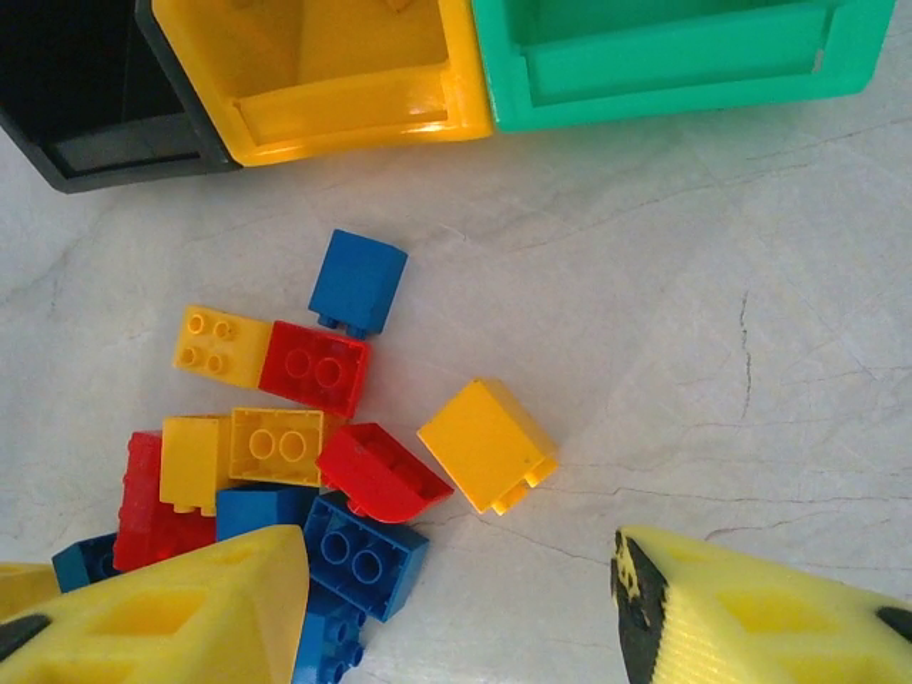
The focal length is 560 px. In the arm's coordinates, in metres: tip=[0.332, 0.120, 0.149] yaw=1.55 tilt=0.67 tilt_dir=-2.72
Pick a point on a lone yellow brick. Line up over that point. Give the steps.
Lone yellow brick: at (485, 445)
Going straight down, the gripper lands at: (567, 476)
Gap right in the image ≈ -0.024 m
Gap up in the image ≈ 0.013 m
Image right, in the arm's axes = (cos(yaw), sin(yaw)) = (cos(1.55), sin(1.55)) = (0.021, 1.000)
Image up, in the arm's axes = (-sin(yaw), cos(yaw)) = (-1.000, 0.021)
Move = gap right × image right + gap up × image up = -0.024 × (0.021, 1.000) + 0.013 × (-1.000, 0.021) = (-0.014, -0.024) m
Target = tip + move = (0.332, 0.120) + (-0.014, -0.024) = (0.318, 0.096) m
Length of the move = √((-0.014)² + (-0.024)²) = 0.028 m
Already lined up (within 0.02 m)? 0.028 ≥ 0.02, so no
